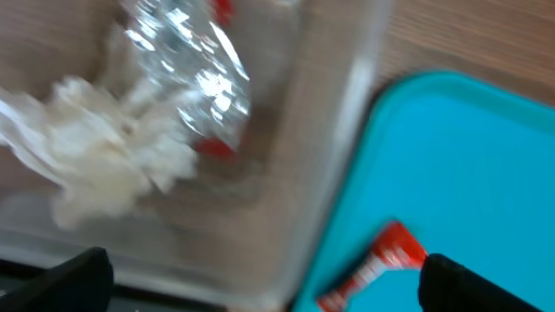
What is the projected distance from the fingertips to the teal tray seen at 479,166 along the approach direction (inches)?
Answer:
Looks like 6.1in.
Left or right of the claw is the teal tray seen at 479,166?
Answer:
right
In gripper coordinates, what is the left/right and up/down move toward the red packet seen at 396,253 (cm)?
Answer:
Shift 9.2cm right and 10.5cm down.
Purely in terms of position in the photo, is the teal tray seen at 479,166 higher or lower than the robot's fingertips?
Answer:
In the photo, the teal tray seen at 479,166 appears higher than the robot's fingertips.
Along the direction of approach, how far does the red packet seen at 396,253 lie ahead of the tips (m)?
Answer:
Approx. 0.115m.
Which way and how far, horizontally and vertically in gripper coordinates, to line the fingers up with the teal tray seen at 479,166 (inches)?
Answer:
The gripper should go 6.2in right and 2.3in down.
